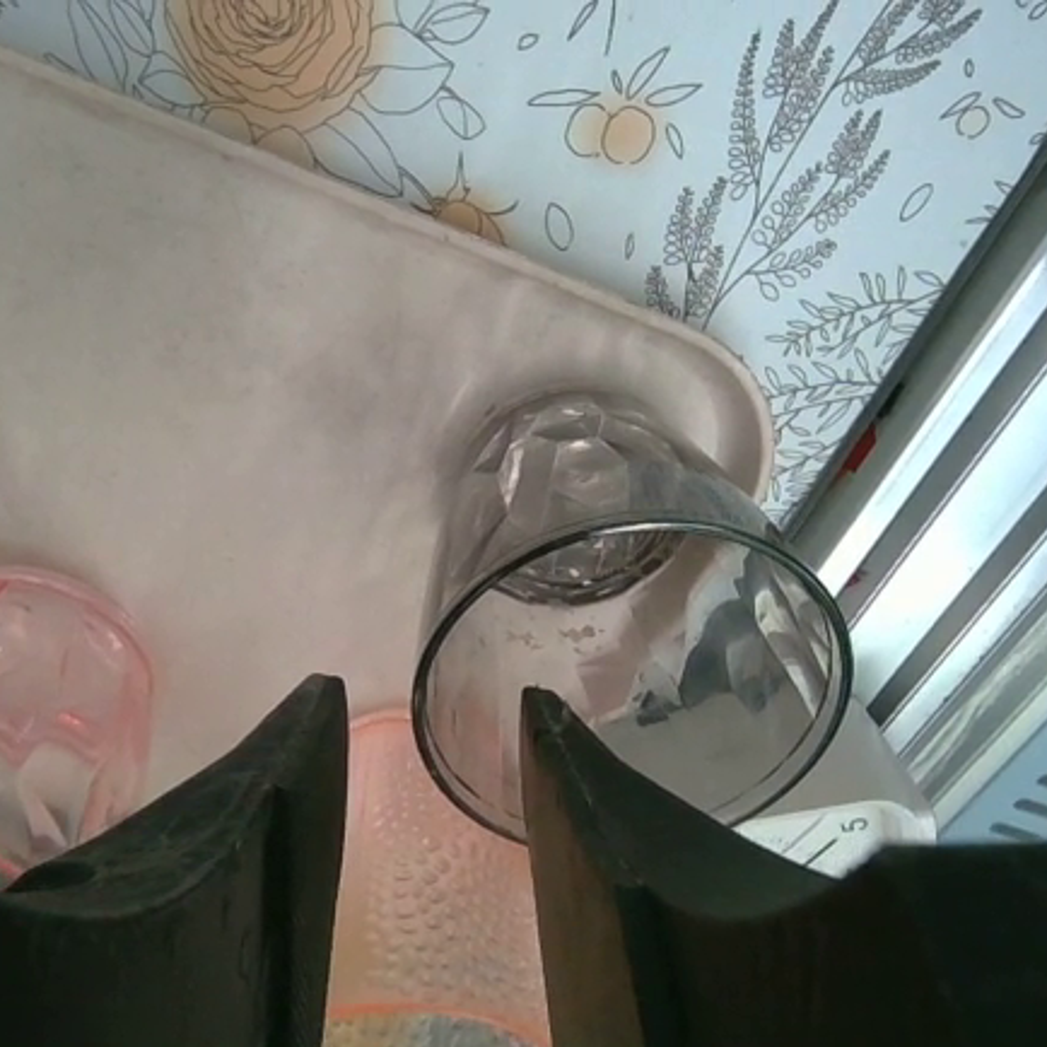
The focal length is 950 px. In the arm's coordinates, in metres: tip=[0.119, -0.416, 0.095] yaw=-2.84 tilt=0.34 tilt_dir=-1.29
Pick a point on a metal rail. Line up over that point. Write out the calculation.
Metal rail: at (1012, 483)
Going straight down, the gripper lands at: (431, 480)
Gap right in the image ≈ 0.141 m
Gap up in the image ≈ -0.005 m
Image right, in the arm's axes = (cos(yaw), sin(yaw)) = (cos(-2.84), sin(-2.84)) = (-0.955, -0.297)
Image up, in the arm's axes = (-sin(yaw), cos(yaw)) = (0.297, -0.955)
Move = gap right × image right + gap up × image up = 0.141 × (-0.955, -0.297) + (-0.005) × (0.297, -0.955) = (-0.136, -0.037) m
New position = tip + move = (0.119, -0.416) + (-0.136, -0.037) = (-0.017, -0.453) m
Length of the move = √((-0.136)² + (-0.037)²) = 0.141 m
Lined up before moving (within 0.02 m)? 0.141 ≥ 0.02, so no
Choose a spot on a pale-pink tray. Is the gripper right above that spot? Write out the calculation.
Pale-pink tray: at (22, 314)
Going straight down, the gripper lands at: (431, 480)
Gap right in the image ≈ -0.087 m
Gap up in the image ≈ 0.041 m
Image right, in the arm's axes = (cos(yaw), sin(yaw)) = (cos(-2.84), sin(-2.84)) = (-0.955, -0.297)
Image up, in the arm's axes = (-sin(yaw), cos(yaw)) = (0.297, -0.955)
Move = gap right × image right + gap up × image up = -0.087 × (-0.955, -0.297) + 0.041 × (0.297, -0.955) = (0.095, -0.013) m
New position = tip + move = (0.119, -0.416) + (0.095, -0.013) = (0.214, -0.429) m
Length of the move = √(0.095² + (-0.013)²) = 0.096 m
Lined up (within 0.02 m)? 0.096 ≥ 0.02, so no
